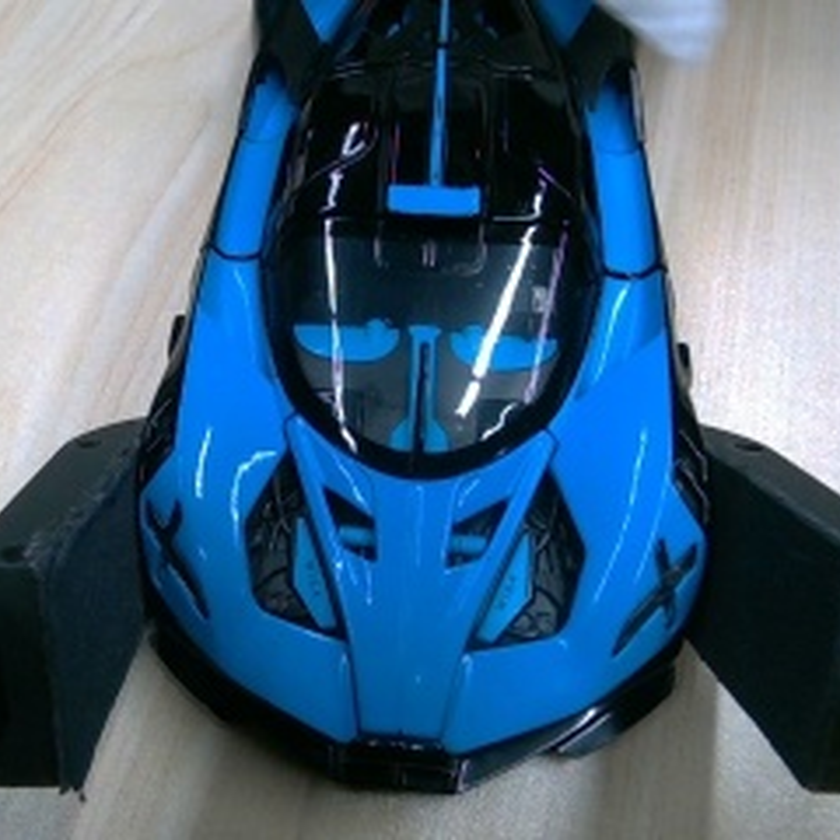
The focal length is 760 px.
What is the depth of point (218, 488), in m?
0.08
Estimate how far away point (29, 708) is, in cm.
6.3
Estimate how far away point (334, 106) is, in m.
0.10
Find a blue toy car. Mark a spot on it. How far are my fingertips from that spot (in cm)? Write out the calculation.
Where the fingertips would meet: pixel (408, 463), depth ~ 11.2 cm
Blue toy car: pixel (425, 463), depth ~ 7.9 cm
Ahead = object depth - fingertip depth = 7.9 - 11.2 = -3.3 cm
Right of the fingertips ~ -0.1 cm
Down from the fingertips ~ -0.2 cm
Straight-line distance = sqrt(ahead**2 + right**2 + down**2) = sqrt((-3.3)**2 + (-0.1)**2 + (-0.2)**2) = 3.3 cm
